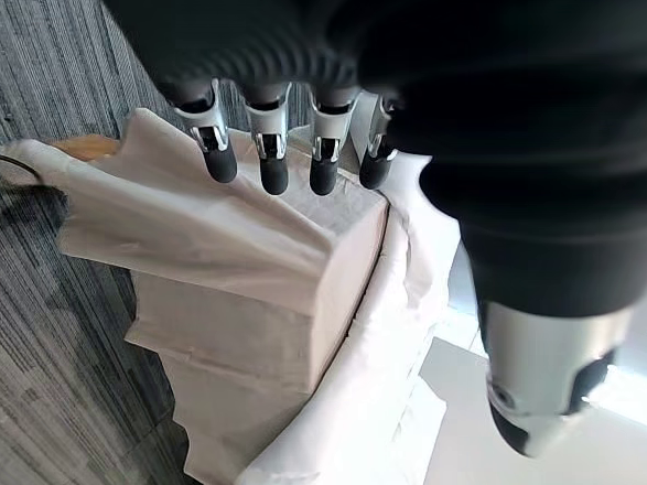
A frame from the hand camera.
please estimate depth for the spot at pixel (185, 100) 0.112 metres
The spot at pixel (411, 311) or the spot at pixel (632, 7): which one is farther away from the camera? The spot at pixel (411, 311)
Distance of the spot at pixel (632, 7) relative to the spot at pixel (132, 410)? 1.015 metres
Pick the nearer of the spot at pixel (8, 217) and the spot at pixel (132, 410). The spot at pixel (8, 217)
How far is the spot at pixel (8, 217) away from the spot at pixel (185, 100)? 0.608 metres
